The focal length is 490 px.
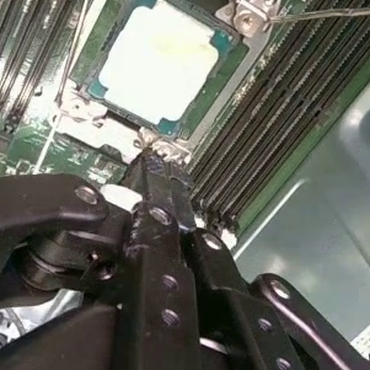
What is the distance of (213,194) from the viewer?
0.261 m

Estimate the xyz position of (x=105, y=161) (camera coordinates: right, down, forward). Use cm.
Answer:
(-4.1, -1.2, 24.7)

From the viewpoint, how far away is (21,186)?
0.099m

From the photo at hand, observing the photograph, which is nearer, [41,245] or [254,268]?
[41,245]

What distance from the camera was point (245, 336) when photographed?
90 millimetres

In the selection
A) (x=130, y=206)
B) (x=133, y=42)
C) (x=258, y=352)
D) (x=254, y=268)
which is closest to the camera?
(x=258, y=352)

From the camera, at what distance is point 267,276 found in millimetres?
127

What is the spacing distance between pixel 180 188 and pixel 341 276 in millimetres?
88

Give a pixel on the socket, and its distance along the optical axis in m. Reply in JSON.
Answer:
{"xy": [84, 67], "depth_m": 0.219}

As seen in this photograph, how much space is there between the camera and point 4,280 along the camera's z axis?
10.0 cm

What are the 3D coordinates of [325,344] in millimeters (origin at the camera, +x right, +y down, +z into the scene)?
(30, 35, 109)

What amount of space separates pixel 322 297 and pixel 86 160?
0.127 metres

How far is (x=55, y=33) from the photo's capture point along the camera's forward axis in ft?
0.697

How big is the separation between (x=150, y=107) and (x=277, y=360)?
0.520 feet

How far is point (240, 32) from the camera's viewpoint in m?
0.218

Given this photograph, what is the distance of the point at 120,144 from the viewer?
0.236 m

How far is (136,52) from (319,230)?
0.113 m

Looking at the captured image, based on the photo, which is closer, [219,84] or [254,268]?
[219,84]
